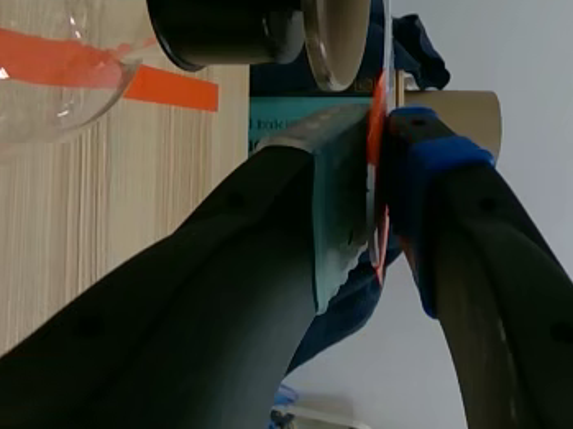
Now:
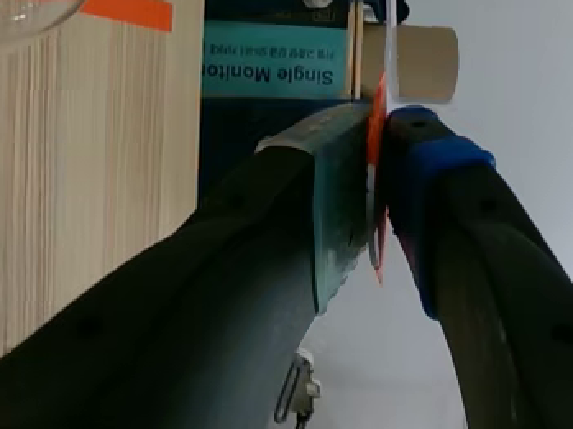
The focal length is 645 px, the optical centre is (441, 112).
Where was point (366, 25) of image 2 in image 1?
[408, 93]
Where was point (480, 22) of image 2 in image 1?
[524, 82]
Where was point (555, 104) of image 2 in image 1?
out of view
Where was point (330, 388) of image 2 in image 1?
out of view
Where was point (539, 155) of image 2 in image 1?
out of view
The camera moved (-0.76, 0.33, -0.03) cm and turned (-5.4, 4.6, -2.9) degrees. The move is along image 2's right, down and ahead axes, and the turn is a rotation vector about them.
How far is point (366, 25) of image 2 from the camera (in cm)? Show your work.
Match in image 1: (408, 93)
Lens distortion: small
With the camera's turn undone = (408, 93) rotated by (5.4, -4.6, 2.9) degrees = (358, 28)
Parallax in x = 358 - 366 = -8 px, too small to triangulate
Estimated depth ≈ 61.3 cm
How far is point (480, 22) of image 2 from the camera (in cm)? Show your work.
Match in image 1: (524, 82)
Lens distortion: small
With the camera's turn undone = (524, 82) rotated by (5.4, -4.6, 2.9) degrees = (475, 24)
Parallax in x = 475 - 480 = -5 px, too small to triangulate
Estimated depth ≈ 115.5 cm
